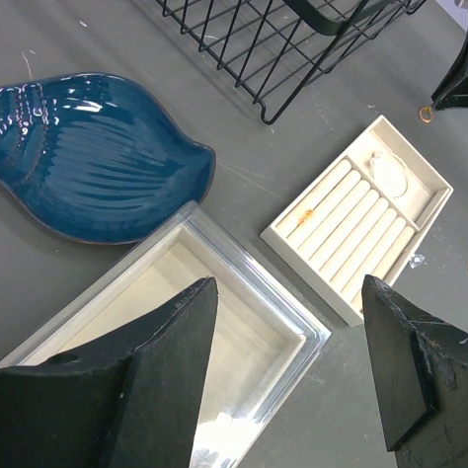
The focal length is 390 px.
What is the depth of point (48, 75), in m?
0.36
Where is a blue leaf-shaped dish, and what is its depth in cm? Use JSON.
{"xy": [84, 147], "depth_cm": 33.7}
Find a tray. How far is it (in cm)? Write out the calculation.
Pixel: (360, 221)
Edges: (320, 175), (407, 261)
Size in pixels = √((407 - 320)² + (261 - 175)²) = 122 px
Actual size ≈ 13.4 cm
Distance = focal length · actual size / size in pixels = 390 · 13.4 / 122 = 42.8 cm
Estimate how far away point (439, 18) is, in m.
0.66
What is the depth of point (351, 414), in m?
0.37
